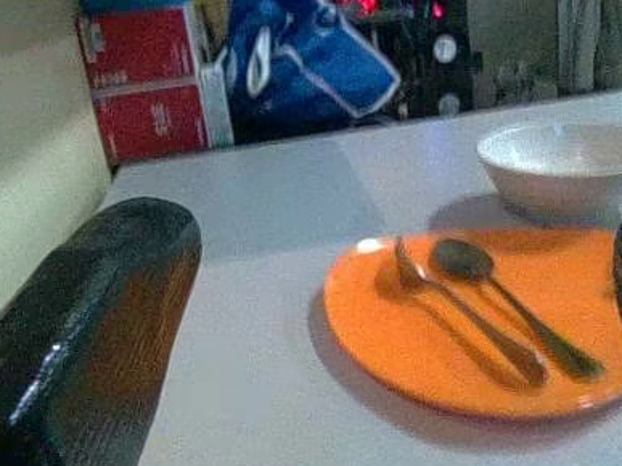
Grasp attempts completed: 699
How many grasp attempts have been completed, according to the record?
A total of 699 grasp attempts have been completed.
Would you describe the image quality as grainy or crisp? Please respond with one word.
Grainy
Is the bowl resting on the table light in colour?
Yes, it is light in colour.
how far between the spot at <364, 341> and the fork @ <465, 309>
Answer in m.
0.071
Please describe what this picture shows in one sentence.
The picture shows a pale table bearing an orange plate with a fork and a spoon on it, a white bowl nearby, a dark object at the left, and a blue bag and red boxes in the background.
